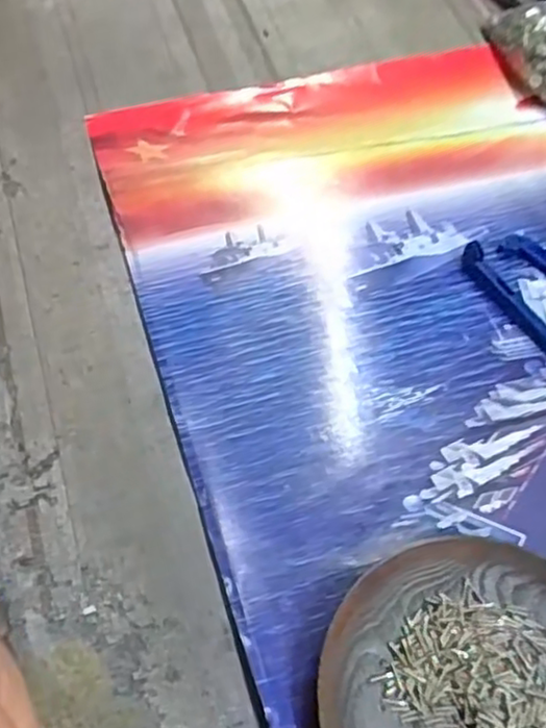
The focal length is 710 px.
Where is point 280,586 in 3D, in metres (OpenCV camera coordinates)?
(0.003, 0.086, 0.270)

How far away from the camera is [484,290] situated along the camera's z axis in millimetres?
359

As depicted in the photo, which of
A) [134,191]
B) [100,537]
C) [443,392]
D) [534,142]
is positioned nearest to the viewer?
[100,537]

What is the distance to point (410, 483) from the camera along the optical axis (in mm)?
300

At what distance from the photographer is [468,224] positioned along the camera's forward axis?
38.4cm

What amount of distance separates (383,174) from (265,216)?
72 mm

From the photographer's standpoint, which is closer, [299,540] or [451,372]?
[299,540]

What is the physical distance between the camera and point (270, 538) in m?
0.28

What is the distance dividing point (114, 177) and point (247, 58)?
137 millimetres

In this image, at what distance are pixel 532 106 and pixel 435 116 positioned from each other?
0.06 meters

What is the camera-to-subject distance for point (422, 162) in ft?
1.32

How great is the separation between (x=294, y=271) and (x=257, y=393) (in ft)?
0.23

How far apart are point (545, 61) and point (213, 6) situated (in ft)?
0.67

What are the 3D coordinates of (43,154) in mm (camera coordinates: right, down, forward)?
(-124, -112, 383)

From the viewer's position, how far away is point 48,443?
0.964 ft

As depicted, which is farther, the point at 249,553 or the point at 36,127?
the point at 36,127

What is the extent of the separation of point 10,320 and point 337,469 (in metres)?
0.16

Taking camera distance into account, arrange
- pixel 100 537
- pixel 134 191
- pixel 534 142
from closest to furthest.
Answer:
pixel 100 537
pixel 134 191
pixel 534 142

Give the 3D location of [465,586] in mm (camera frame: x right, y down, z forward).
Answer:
(72, 85, 270)

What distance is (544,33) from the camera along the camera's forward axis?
1.437 ft

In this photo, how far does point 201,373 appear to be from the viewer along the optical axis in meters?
0.32

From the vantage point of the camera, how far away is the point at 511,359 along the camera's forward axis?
0.34m

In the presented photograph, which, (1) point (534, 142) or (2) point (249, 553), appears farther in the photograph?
(1) point (534, 142)
